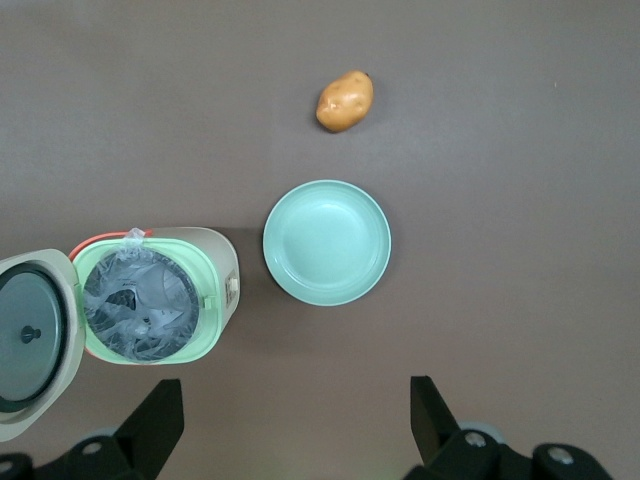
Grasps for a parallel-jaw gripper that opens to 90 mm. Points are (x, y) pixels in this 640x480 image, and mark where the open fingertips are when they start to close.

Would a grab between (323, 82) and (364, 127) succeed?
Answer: Yes

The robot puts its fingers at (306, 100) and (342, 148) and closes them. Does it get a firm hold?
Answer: No

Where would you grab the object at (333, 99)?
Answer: [[329, 78], [360, 129]]

